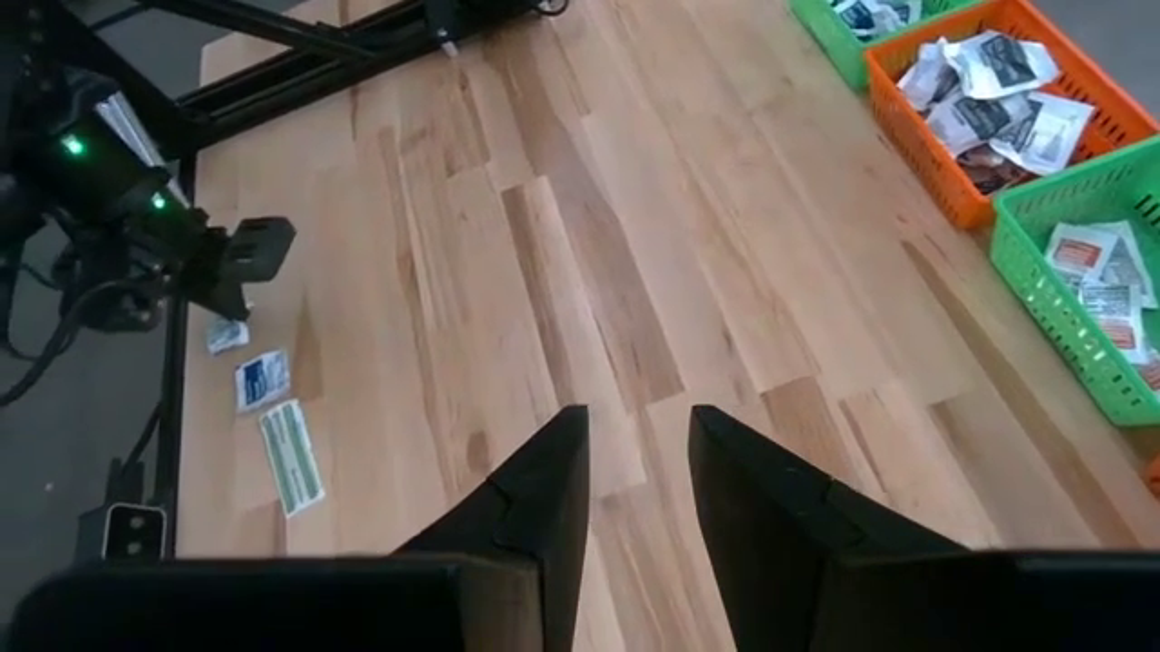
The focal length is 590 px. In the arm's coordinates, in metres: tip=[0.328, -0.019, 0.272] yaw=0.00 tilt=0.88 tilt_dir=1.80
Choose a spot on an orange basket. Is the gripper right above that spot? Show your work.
Orange basket: pixel (1121, 125)
Where the gripper would land: (736, 571)
Offset right in the picture ≈ 0.266 m
Offset up in the picture ≈ 0.247 m
Picture right, in the arm's axes = (cos(yaw), sin(yaw)) = (cos(0.00), sin(0.00)) = (1.000, 0.000)
Picture up, in the arm's axes = (-sin(yaw), cos(yaw)) = (0.000, 1.000)
Move = offset right * picture right + offset up * picture up = 0.266 * (1.000, 0.000) + 0.247 * (0.000, 1.000) = (0.266, 0.247) m
Goal = tip + move = (0.328, -0.019) + (0.266, 0.247) = (0.594, 0.228) m
Length of the move = sqrt(0.266^2 + 0.247^2) = 0.363 m
Lined up (within 0.02 m)? 0.363 >= 0.02, so no
